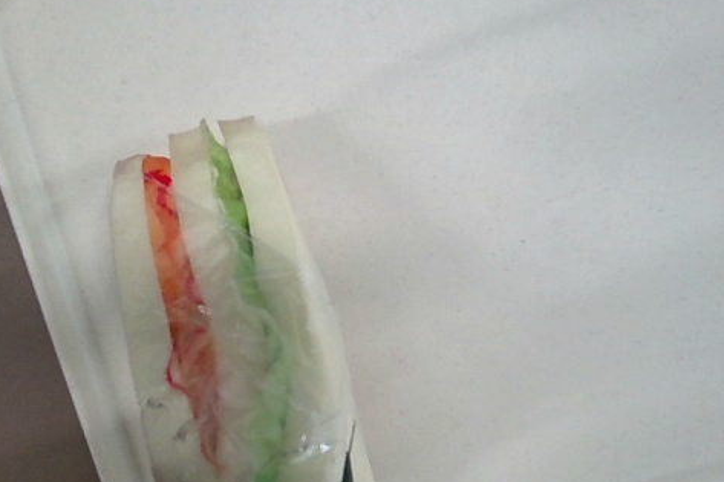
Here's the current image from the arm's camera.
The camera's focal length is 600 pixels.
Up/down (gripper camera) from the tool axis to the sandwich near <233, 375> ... up
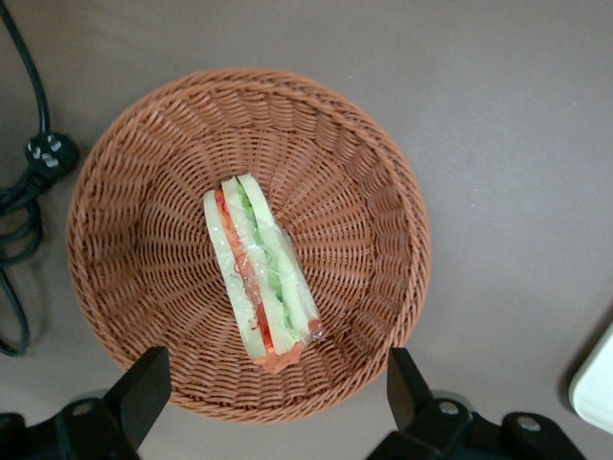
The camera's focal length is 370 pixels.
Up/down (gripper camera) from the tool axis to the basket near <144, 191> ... up
